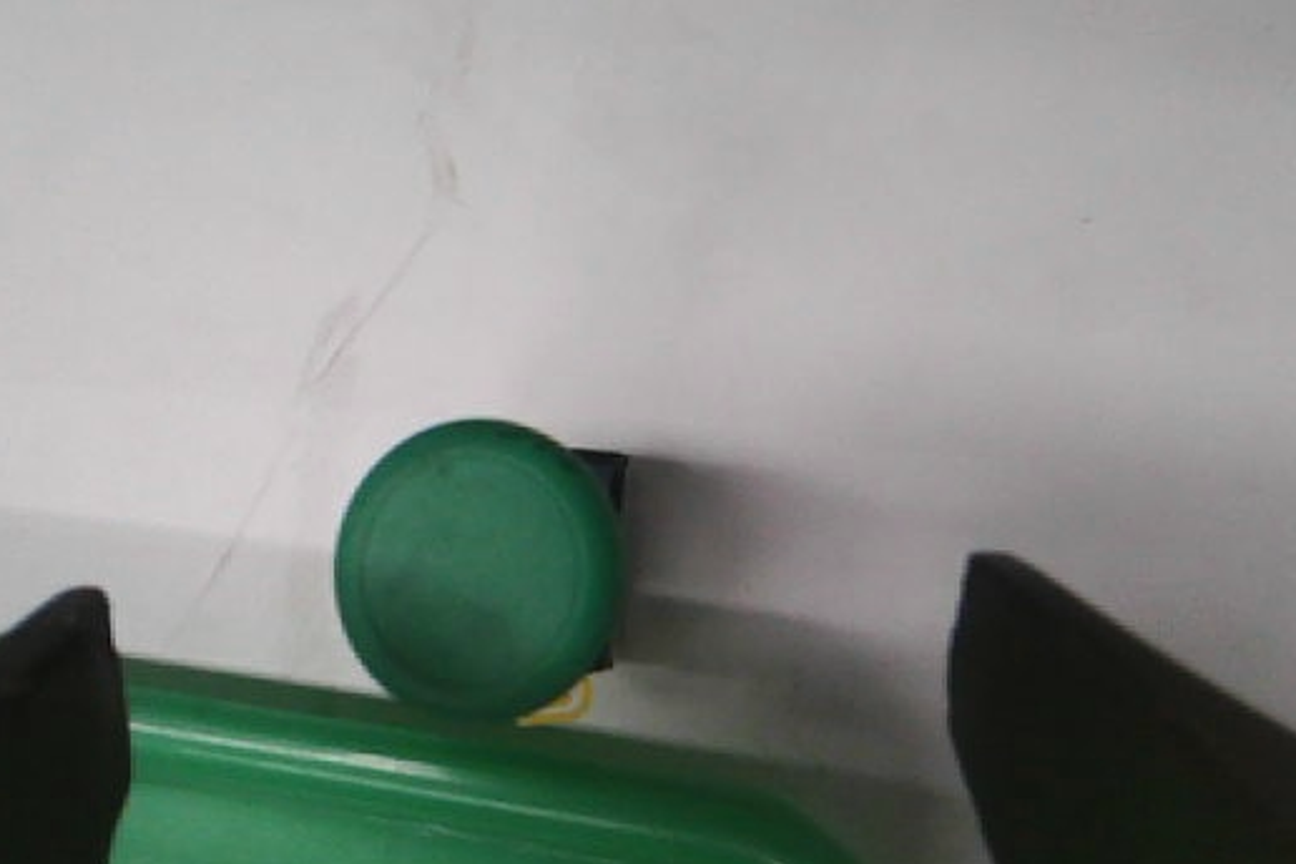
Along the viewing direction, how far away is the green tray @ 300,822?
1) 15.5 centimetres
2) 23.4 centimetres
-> 2) 23.4 centimetres
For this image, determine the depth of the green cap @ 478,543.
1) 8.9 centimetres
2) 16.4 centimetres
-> 2) 16.4 centimetres
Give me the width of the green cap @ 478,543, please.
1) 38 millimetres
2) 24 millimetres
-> 1) 38 millimetres
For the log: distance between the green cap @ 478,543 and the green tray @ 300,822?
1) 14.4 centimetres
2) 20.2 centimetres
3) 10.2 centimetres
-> 3) 10.2 centimetres
